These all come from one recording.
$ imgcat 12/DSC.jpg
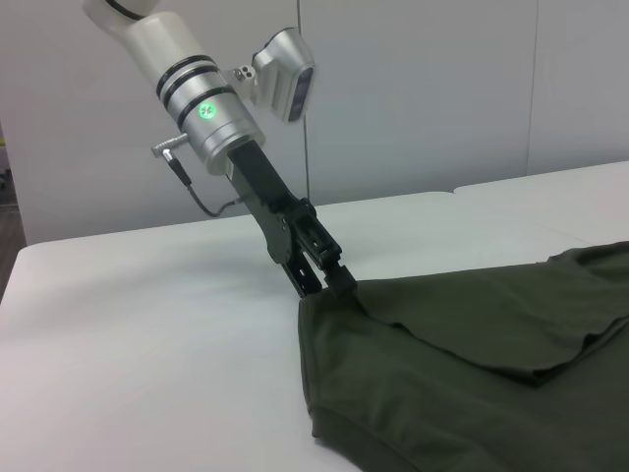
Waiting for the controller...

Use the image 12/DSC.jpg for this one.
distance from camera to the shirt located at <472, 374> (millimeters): 400
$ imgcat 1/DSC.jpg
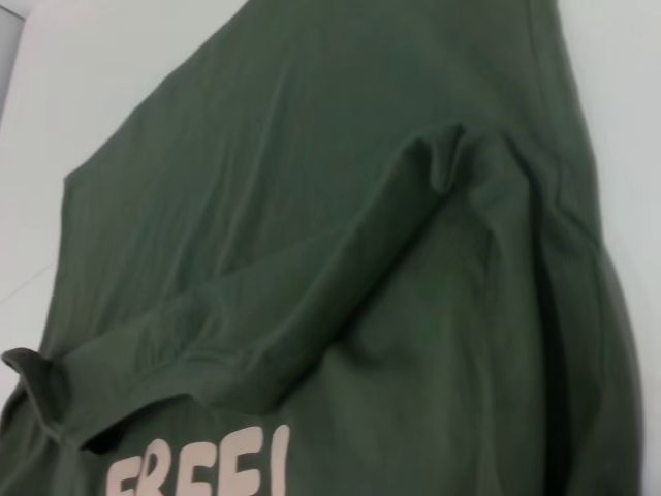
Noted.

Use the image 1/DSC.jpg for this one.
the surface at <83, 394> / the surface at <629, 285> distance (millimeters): 402
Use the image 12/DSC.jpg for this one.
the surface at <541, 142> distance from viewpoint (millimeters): 1011
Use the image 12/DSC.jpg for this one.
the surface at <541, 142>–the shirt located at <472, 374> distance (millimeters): 714
